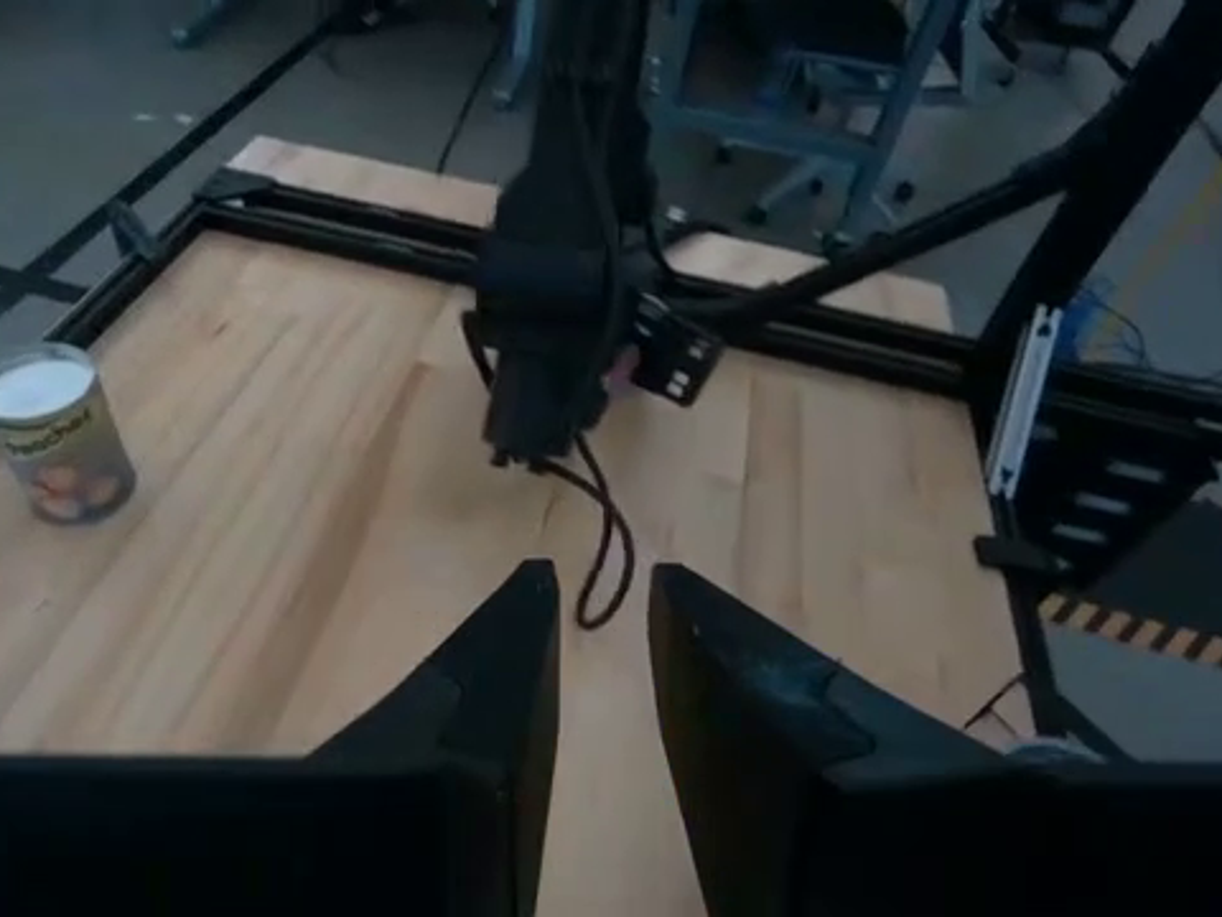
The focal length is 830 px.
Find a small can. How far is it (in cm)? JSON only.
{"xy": [42, 403], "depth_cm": 48.3}
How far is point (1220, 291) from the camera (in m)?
2.711
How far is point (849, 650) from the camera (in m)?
0.546
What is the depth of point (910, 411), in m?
0.724
